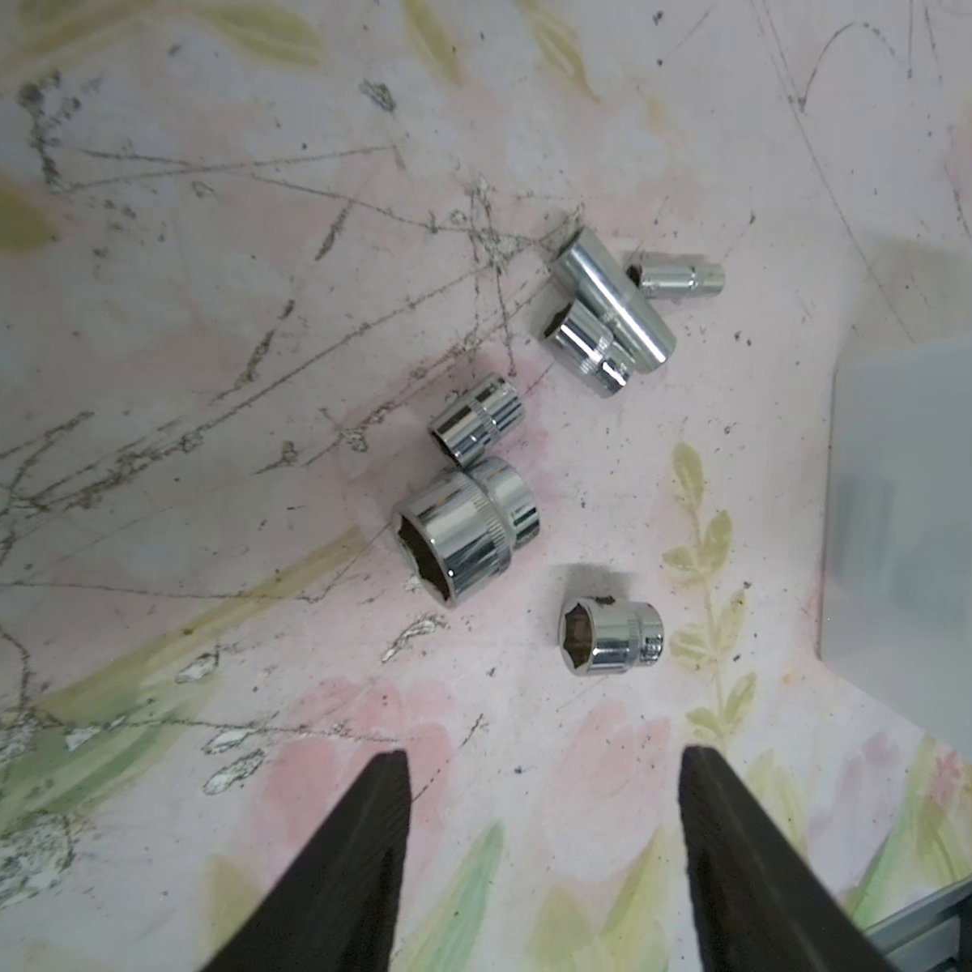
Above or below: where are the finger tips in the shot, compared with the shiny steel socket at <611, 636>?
below

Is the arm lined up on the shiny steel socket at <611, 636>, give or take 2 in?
yes

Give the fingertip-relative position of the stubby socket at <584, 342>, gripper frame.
0 in to the right, 2 in up, 4 in forward

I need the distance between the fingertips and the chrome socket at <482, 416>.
~4 in

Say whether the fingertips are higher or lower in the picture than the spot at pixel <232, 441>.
lower

